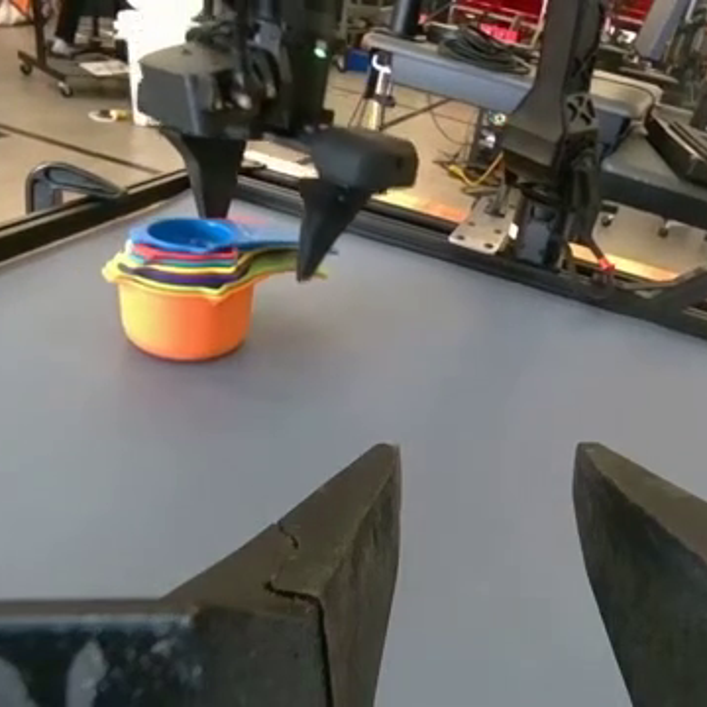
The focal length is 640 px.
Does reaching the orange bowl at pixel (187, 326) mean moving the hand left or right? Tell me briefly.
Left, no doubt.

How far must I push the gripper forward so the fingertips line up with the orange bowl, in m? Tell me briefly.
It's 0.277 m.

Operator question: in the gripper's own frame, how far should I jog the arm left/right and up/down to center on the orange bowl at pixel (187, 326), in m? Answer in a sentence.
Move the gripper 0.161 m to the left and 0.059 m down.

